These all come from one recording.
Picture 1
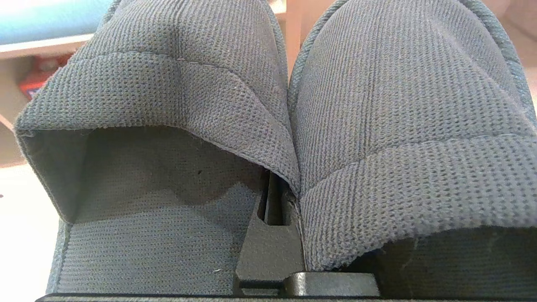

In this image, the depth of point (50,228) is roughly 31 inches.
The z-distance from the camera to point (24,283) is 27 inches.
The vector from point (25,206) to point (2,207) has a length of 3 inches.
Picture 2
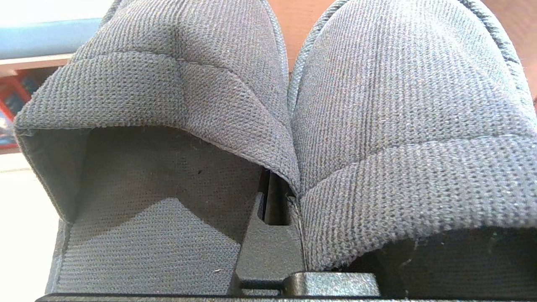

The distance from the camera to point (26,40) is 26 inches.
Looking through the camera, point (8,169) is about 35 inches away.
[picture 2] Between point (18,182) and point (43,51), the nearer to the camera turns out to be point (43,51).
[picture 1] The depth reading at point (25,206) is 33 inches.
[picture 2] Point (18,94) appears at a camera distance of 37 inches.
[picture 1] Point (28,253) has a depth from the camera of 29 inches.
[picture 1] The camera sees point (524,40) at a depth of 47 inches.
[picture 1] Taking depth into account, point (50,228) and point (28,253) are 3 inches apart.
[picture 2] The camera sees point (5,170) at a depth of 35 inches.
